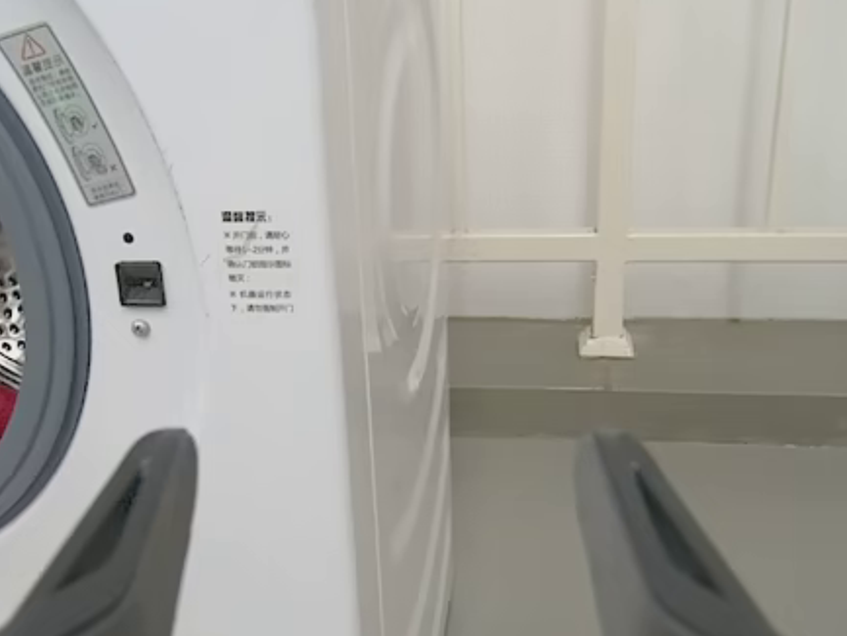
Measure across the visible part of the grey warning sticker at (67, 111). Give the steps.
Real size ≈ 8.1 cm
Edges: (22, 30), (116, 198)
Size in the image = √((116 − 22)² + (198 − 30)²) = 193 px
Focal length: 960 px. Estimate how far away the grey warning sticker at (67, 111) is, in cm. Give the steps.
Distance from the camera = focal length × real size ÷ size in the image = 960 × 8.1 ÷ 193 = 40.3 cm
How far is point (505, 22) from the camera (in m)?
1.34
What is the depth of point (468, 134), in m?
1.38
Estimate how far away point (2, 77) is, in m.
0.43
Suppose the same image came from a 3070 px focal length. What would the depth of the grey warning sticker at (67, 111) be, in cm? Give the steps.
Distance from the camera = focal length × real size ÷ size in the image = 3070 × 8.1 ÷ 193 = 128.8 cm
